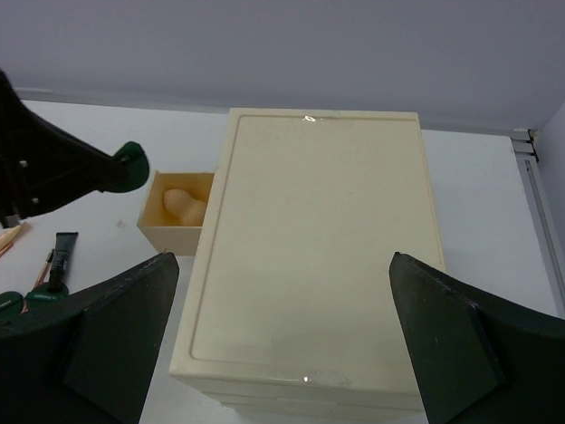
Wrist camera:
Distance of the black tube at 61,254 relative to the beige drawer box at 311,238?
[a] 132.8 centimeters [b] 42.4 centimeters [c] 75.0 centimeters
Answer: [b] 42.4 centimeters
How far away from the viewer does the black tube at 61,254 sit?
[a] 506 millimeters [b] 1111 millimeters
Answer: [a] 506 millimeters
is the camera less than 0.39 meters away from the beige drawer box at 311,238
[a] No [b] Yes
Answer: [b] Yes
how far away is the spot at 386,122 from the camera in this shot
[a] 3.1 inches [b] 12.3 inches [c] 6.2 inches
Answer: [b] 12.3 inches
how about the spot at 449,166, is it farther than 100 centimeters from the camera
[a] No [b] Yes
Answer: [a] No
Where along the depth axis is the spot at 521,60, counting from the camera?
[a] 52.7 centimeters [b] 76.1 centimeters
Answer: [a] 52.7 centimeters
